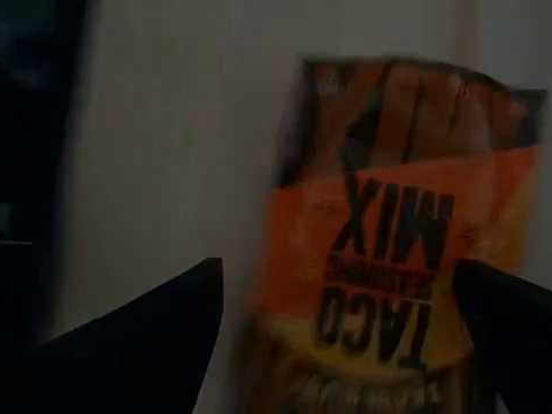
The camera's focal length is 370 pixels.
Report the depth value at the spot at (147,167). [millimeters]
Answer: Roughly 151mm.
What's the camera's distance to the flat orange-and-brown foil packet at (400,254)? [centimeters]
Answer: It's roughly 10.7cm from the lens.
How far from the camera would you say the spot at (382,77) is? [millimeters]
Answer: Its depth is about 109mm.
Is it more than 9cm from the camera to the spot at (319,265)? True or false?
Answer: True.
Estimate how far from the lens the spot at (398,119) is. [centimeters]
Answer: I'd say 10.8cm.
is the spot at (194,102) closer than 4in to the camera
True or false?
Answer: False.
